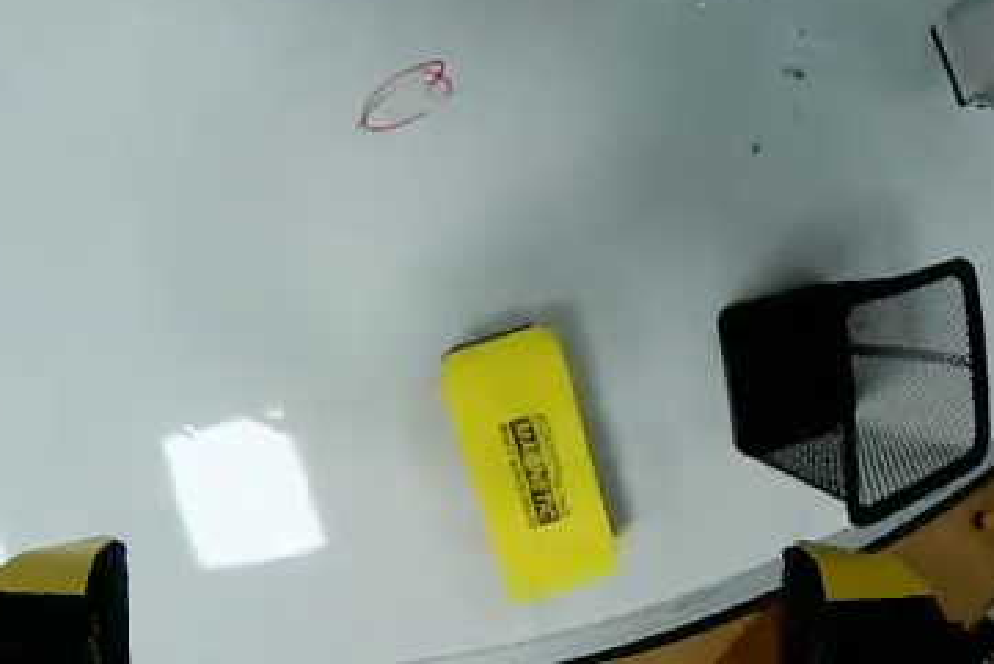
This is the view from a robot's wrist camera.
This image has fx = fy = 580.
the yellow eraser at pixel (510, 398) width estimate	4.8 centimetres.
camera range to the yellow eraser at pixel (510, 398)	22.1 centimetres.
